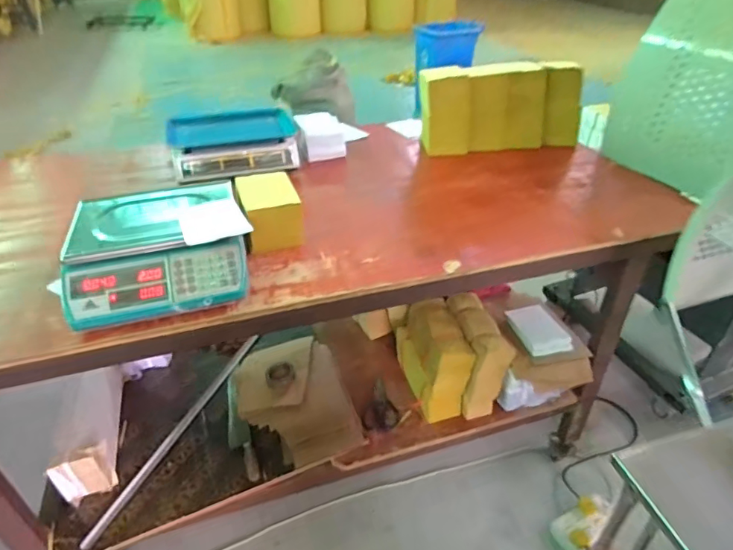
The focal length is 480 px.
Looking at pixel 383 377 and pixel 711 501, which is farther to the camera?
pixel 383 377

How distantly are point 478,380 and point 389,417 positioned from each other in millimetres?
251

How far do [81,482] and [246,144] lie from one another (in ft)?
2.89

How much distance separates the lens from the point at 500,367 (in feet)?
3.92

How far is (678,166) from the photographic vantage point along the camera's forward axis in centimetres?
118.8

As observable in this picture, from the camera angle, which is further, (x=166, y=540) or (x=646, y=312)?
(x=646, y=312)

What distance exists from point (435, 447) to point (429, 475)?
0.886ft

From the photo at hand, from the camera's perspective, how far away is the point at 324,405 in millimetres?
1190

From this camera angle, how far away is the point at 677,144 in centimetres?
117.0

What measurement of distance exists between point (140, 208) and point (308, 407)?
0.61 metres

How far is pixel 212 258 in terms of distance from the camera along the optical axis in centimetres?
83.5

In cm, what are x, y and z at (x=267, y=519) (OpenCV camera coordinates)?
(-26.2, 64.7, 127.0)

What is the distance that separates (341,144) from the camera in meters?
1.35

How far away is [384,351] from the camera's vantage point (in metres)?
1.46

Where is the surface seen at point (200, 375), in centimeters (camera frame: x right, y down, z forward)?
(-48.9, 29.4, 140.6)

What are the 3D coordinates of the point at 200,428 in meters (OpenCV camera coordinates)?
(-0.434, 0.399, 1.246)

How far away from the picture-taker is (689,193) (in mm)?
1188

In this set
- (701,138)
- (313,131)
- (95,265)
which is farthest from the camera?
(313,131)

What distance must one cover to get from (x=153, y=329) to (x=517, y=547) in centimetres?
119.3

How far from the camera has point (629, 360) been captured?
63.34 inches

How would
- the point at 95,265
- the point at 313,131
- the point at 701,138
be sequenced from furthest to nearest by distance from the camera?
the point at 313,131 → the point at 701,138 → the point at 95,265

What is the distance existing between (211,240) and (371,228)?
1.266 feet

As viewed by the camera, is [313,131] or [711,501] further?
[313,131]
